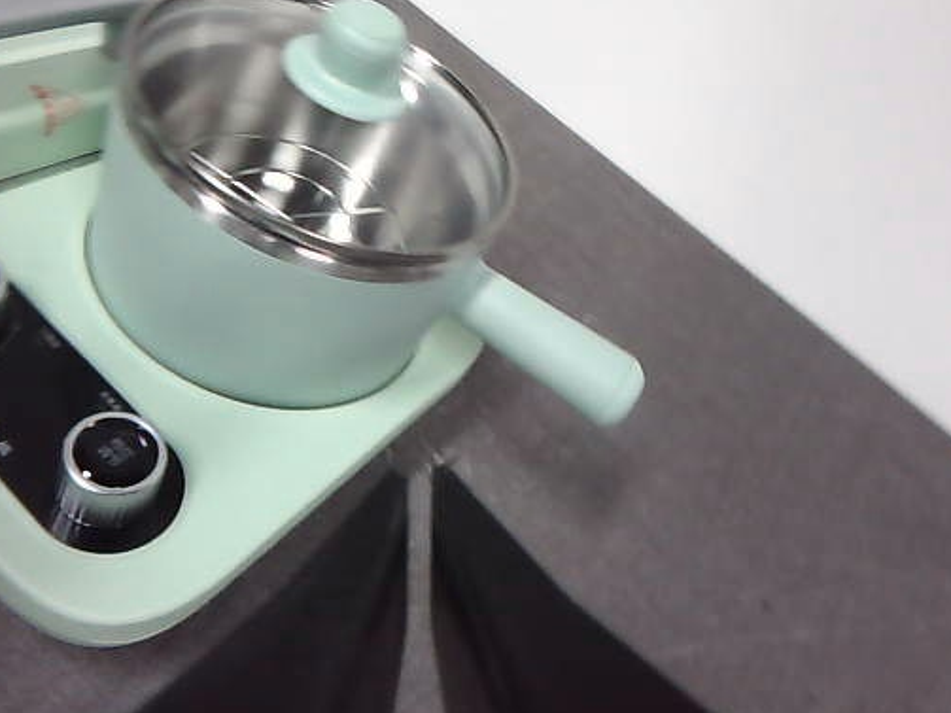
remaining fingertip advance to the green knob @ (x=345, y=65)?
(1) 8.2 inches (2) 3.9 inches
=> 1
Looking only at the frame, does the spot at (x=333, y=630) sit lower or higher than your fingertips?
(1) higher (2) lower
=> 2
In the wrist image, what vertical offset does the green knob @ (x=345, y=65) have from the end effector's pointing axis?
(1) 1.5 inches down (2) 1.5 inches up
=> 2
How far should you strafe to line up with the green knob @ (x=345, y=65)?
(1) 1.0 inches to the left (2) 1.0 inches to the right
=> 1
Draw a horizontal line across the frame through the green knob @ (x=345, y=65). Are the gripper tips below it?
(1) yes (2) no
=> 1
